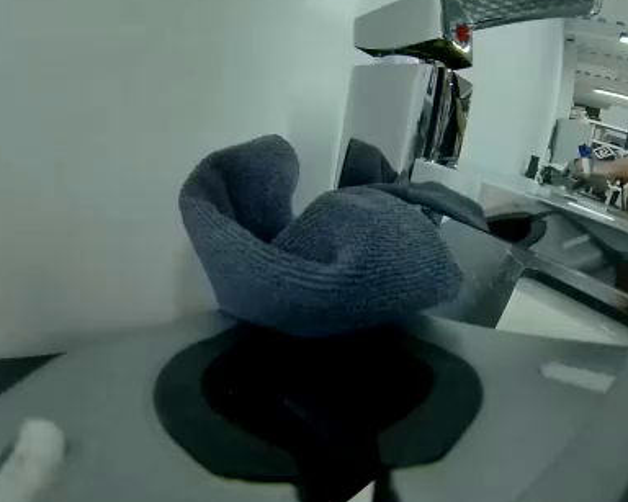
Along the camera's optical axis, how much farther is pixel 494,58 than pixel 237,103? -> 13.3 cm
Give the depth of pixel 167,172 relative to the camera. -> 10.0 cm
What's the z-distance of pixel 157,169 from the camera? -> 9.7 cm
